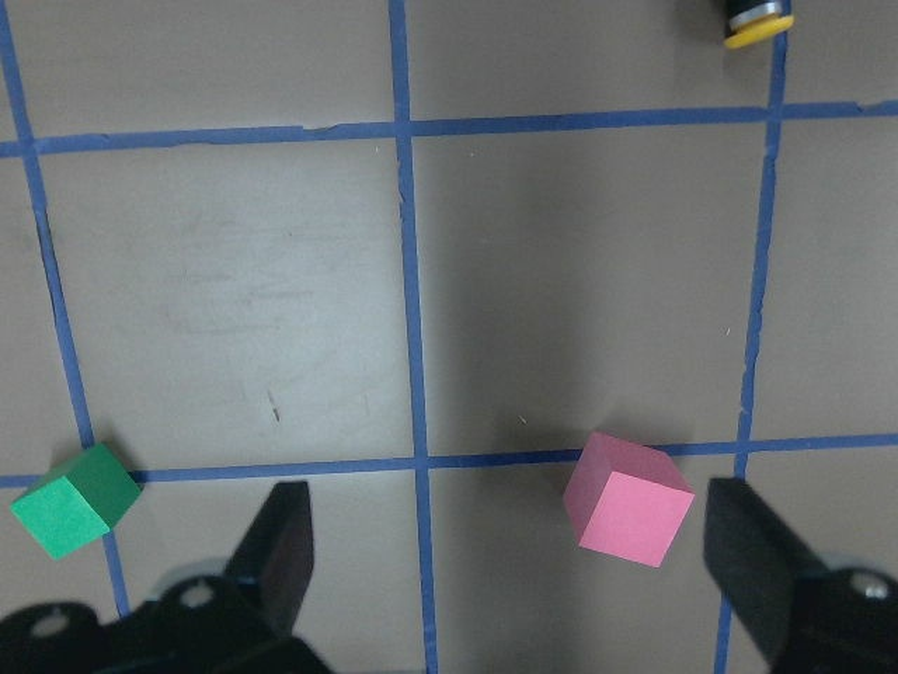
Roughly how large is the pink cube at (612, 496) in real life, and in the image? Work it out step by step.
True span ≈ 8.3 cm
Edges: (569, 483), (683, 517)
Span in pixels = sqrt((683 - 569)^2 + (517 - 483)^2) = 119 px
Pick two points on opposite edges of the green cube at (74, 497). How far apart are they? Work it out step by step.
True span ≈ 5.6 cm
Edges: (52, 470), (104, 533)
Span in pixels = sqrt((104 - 52)^2 + (533 - 470)^2) = 82 px
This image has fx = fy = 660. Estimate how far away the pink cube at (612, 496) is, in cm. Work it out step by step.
Depth = focal length * true span / span in pixels = 660 * 8.3 / 119 = 46.0 cm
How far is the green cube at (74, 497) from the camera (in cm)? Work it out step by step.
Depth = focal length * true span / span in pixels = 660 * 5.6 / 82 = 45.1 cm
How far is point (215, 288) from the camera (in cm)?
44.6
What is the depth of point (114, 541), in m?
0.500
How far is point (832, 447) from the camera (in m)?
0.493
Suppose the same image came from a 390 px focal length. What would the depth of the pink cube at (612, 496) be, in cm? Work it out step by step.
Depth = focal length * true span / span in pixels = 390 * 8.3 / 119 = 27.2 cm
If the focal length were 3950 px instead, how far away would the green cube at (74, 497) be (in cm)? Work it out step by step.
Depth = focal length * true span / span in pixels = 3950 * 5.6 / 82 = 269.8 cm
